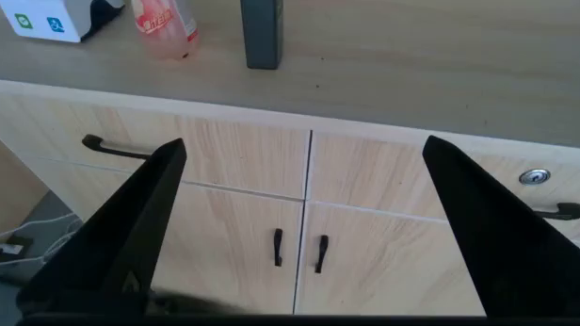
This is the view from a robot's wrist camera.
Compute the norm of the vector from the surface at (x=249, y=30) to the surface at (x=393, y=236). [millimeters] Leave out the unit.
369
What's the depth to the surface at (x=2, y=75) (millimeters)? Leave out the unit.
363
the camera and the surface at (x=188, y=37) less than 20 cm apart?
No.
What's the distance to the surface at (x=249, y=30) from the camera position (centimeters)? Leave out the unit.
32.3
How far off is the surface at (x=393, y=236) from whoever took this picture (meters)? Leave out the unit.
0.490
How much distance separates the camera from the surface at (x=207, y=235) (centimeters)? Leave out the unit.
56.0
